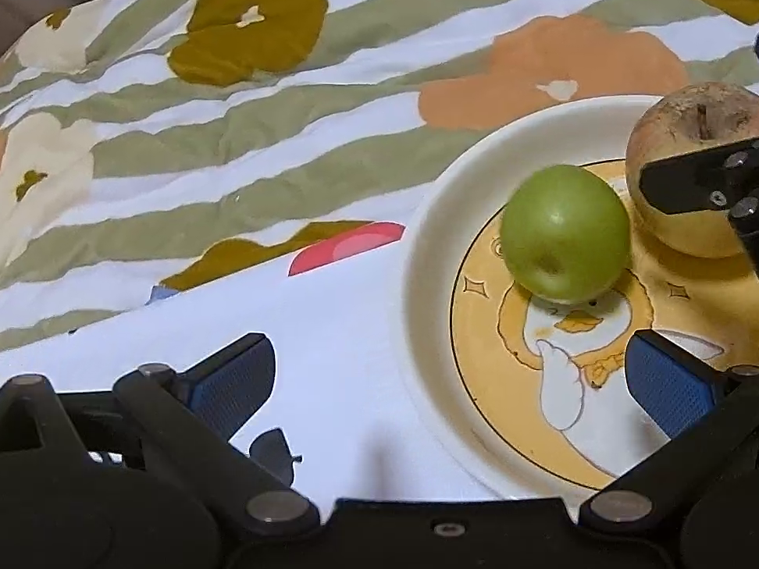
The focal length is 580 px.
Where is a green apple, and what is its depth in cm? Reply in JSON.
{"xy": [564, 230], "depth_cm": 20.9}
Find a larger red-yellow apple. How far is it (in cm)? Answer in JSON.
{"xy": [696, 230], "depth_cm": 21.0}
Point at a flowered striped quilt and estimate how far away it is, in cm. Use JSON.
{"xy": [301, 71], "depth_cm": 71.5}
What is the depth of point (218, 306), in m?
0.278
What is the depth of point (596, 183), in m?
0.217
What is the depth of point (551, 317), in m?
0.234
